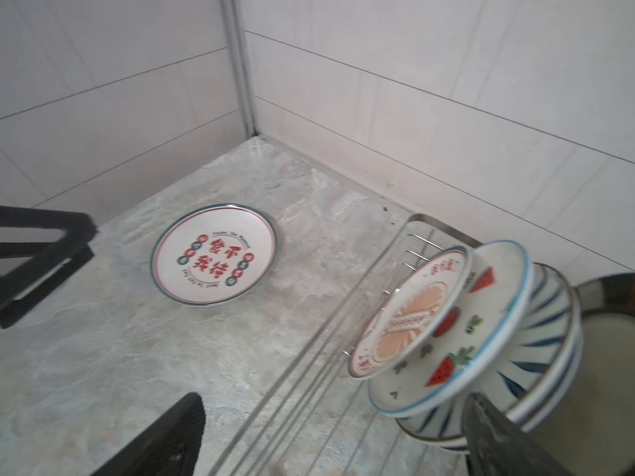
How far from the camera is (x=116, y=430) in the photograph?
30.7 cm

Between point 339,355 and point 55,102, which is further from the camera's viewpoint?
point 55,102

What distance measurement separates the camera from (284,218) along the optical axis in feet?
1.717

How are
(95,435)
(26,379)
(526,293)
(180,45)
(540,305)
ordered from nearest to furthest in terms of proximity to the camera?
(526,293), (540,305), (95,435), (26,379), (180,45)

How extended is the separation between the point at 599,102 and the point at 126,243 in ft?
2.312

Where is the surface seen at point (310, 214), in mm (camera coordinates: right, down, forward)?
(-14, -41, 532)

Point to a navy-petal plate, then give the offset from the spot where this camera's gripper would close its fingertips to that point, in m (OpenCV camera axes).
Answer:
(545,329), offset (0.168, 0.007, 0.099)

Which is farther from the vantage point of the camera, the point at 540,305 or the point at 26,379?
the point at 26,379

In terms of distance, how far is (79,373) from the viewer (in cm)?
34.7

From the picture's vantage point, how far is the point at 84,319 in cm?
39.4

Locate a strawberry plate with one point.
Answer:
[474,350]

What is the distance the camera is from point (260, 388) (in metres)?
0.334

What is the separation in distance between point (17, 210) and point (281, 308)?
0.296m

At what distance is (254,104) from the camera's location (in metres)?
0.705

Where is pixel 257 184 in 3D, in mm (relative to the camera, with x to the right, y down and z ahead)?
(-129, -104, 586)

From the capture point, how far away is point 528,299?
0.591 ft

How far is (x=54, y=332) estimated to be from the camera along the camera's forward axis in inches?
15.03

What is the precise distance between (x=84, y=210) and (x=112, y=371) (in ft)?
1.119

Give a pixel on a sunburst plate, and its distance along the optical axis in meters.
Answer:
(408, 317), 0.294 meters

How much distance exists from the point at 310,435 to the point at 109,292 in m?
0.363
